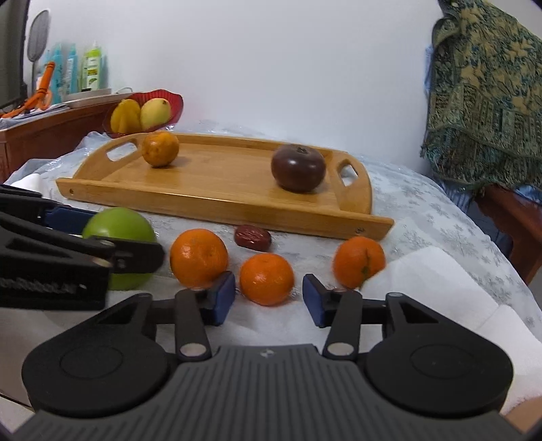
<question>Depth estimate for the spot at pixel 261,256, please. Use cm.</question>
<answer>16.4 centimeters.</answer>
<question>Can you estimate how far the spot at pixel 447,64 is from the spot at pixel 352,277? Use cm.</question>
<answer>74.4 centimeters.</answer>
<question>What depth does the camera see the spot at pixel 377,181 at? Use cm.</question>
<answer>39.6 centimeters.</answer>
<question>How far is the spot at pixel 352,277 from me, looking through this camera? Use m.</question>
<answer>0.165 meters.</answer>
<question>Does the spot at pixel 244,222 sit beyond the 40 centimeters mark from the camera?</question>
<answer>No.</answer>
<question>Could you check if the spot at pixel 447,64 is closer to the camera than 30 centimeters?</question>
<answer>No.</answer>
